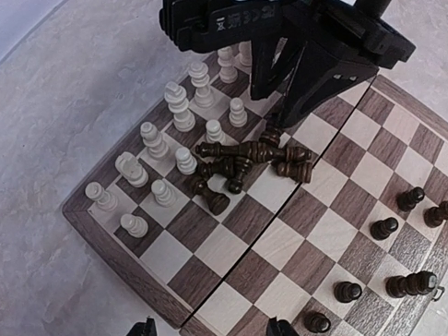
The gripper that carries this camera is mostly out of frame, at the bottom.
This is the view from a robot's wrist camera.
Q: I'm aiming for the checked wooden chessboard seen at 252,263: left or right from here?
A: Right
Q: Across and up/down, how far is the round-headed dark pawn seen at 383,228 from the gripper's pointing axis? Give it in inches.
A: Right by 4.9 inches, down by 1.5 inches
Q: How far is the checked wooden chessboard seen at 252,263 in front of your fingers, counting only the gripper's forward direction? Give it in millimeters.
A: 115 millimeters
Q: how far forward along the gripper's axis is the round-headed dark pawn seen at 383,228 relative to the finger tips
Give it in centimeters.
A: 10.6 centimeters
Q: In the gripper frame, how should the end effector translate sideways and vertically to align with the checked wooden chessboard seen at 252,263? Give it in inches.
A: Right by 1.3 inches, down by 2.8 inches
